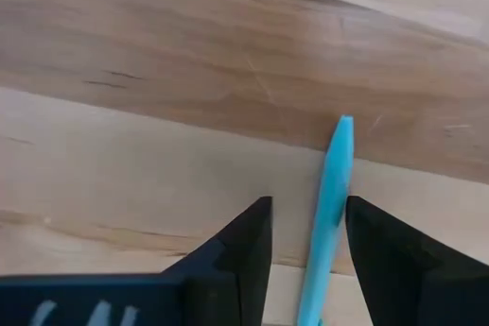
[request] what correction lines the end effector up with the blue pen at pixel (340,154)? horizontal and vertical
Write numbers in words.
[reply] right one centimetre and up two centimetres
